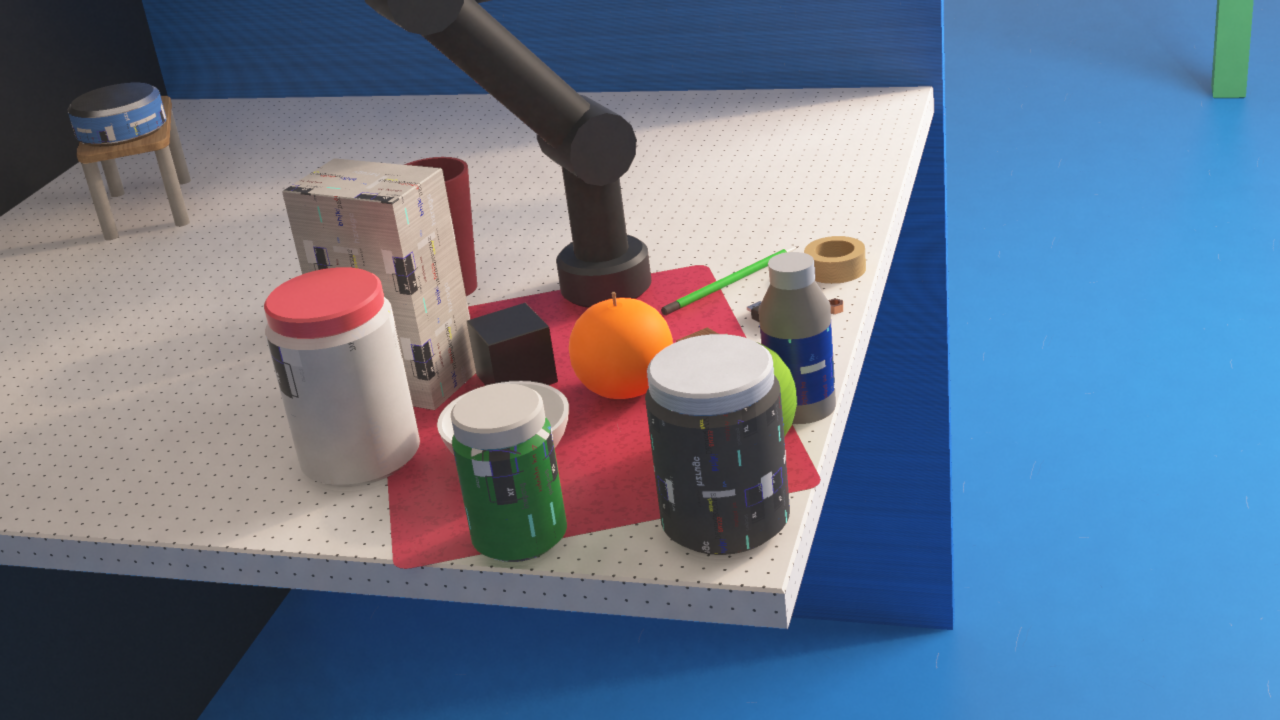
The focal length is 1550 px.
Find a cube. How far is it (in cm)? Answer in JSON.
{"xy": [512, 347], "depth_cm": 111.3}
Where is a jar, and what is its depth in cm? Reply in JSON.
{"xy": [341, 376], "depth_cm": 100.2}
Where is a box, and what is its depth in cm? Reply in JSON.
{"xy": [398, 249], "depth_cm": 106.5}
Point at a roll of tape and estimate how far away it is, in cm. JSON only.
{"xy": [837, 259], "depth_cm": 122.6}
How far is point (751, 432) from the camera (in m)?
0.892
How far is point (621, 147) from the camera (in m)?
1.188
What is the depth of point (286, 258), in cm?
139.8
